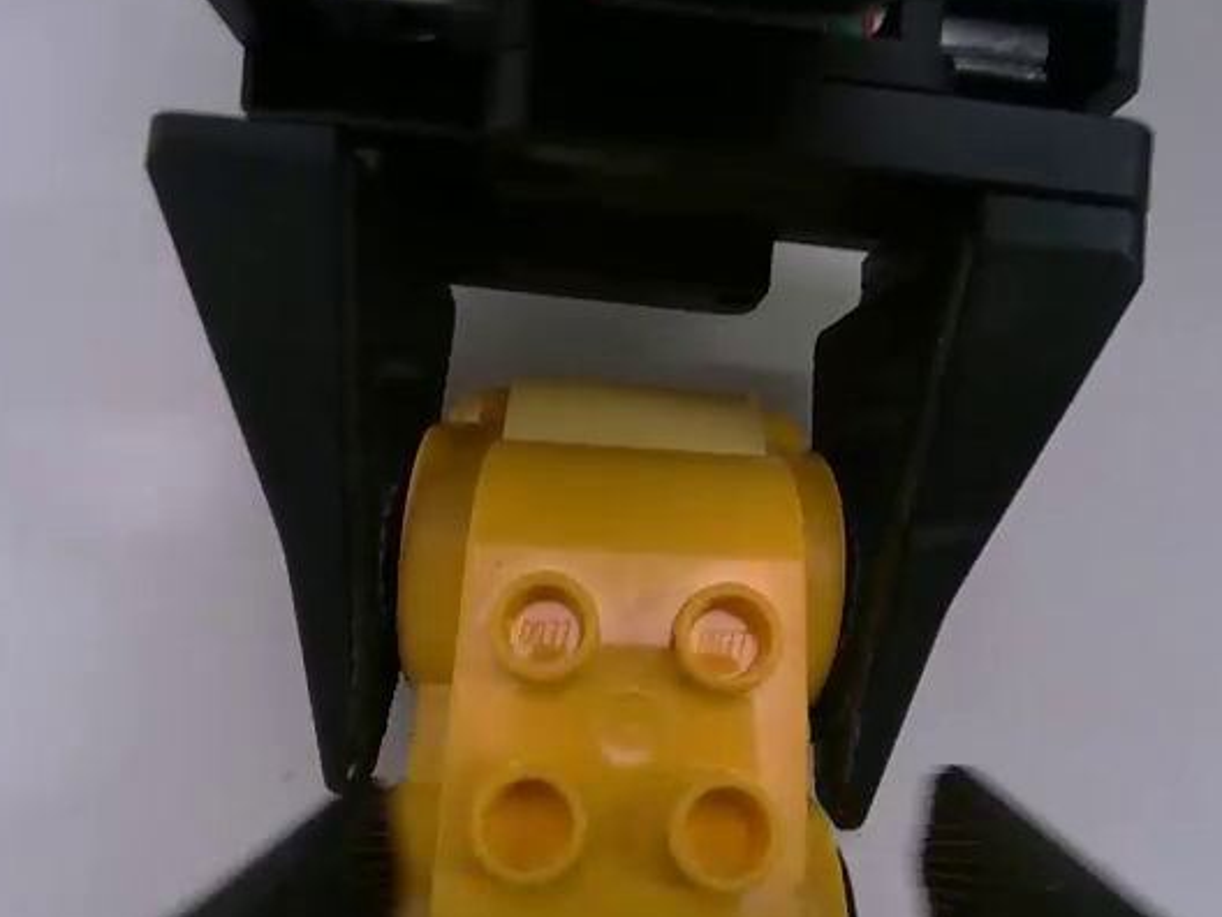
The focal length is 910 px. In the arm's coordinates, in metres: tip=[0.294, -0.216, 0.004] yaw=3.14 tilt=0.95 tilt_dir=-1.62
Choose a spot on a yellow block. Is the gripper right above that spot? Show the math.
Yellow block: pixel (621, 600)
Going straight down, the gripper lands at: (663, 823)
Error right in the picture ≈ -0.004 m
Error up in the picture ≈ 0.016 m
Picture right, in the arm's axes = (cos(yaw), sin(yaw)) = (cos(3.14), sin(3.14)) = (-1.000, 0.002)
Picture up, in the arm's axes = (-sin(yaw), cos(yaw)) = (-0.002, -1.000)
Move = error right * picture right + error up * picture up = -0.004 * (-1.000, 0.002) + 0.016 * (-0.002, -1.000) = (0.004, -0.016) m
Target = tip + move = (0.294, -0.216) + (0.004, -0.016) = (0.298, -0.232) m
Distance to move = sqrt(0.004^2 + (-0.016)^2) = 0.016 m
Lined up (within 0.02 m)? 0.016 < 0.02, so yes
